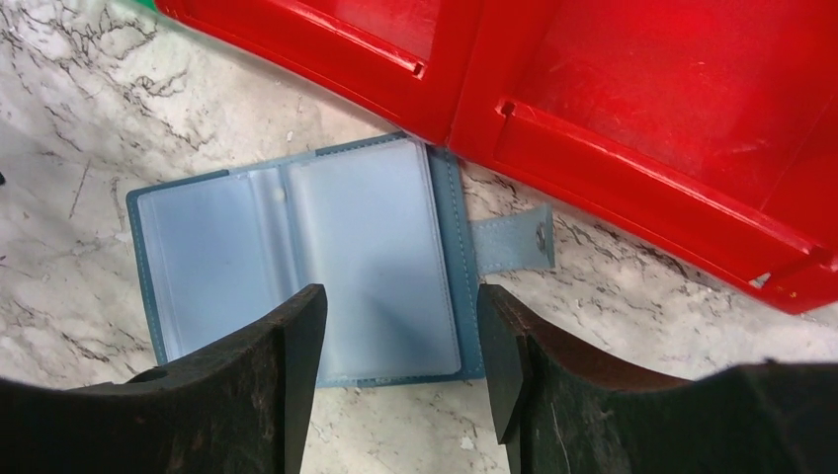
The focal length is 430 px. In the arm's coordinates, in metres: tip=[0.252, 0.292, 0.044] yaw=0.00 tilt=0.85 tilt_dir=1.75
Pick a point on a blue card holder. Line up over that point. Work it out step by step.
Blue card holder: pixel (339, 216)
Spot straight below the gripper: (418, 281)
Gap right in the image ~ -0.035 m
Gap up in the image ~ 0.027 m
Image right, in the arm's axes = (cos(yaw), sin(yaw)) = (cos(0.00), sin(0.00)) = (1.000, 0.000)
Image up, in the arm's axes = (-sin(yaw), cos(yaw)) = (0.000, 1.000)
Move = gap right * image right + gap up * image up = -0.035 * (1.000, 0.000) + 0.027 * (0.000, 1.000) = (-0.035, 0.027) m
Goal = tip + move = (0.252, 0.292) + (-0.035, 0.027) = (0.217, 0.319) m
Length of the move = sqrt((-0.035)**2 + 0.027**2) = 0.044 m
Lined up already (within 0.02 m)? 0.044 >= 0.02, so no
